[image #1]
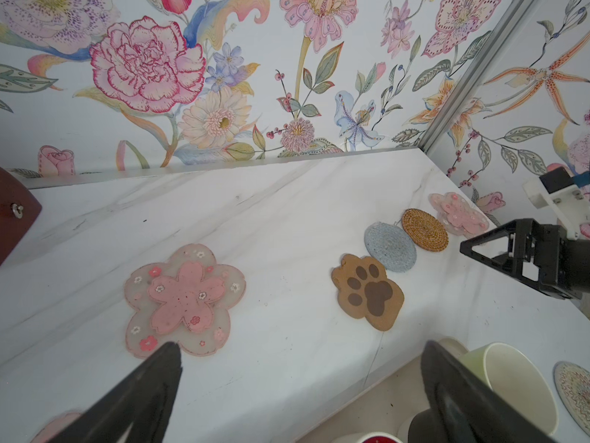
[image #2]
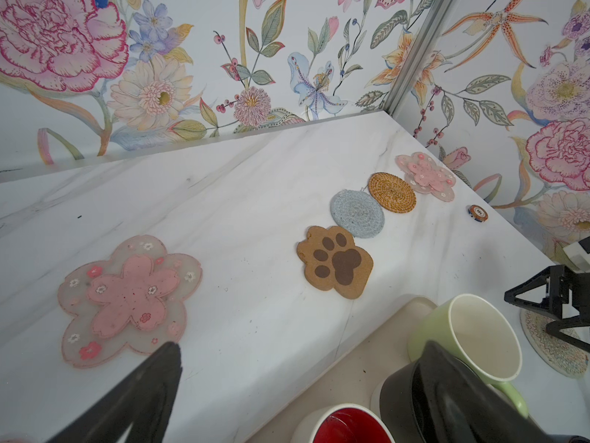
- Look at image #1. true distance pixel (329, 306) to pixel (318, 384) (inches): 3.9
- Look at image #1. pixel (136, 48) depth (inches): 14.3
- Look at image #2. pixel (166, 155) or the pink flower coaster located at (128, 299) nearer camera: pink flower coaster located at (128, 299)
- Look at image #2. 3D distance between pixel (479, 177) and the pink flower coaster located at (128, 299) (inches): 31.1
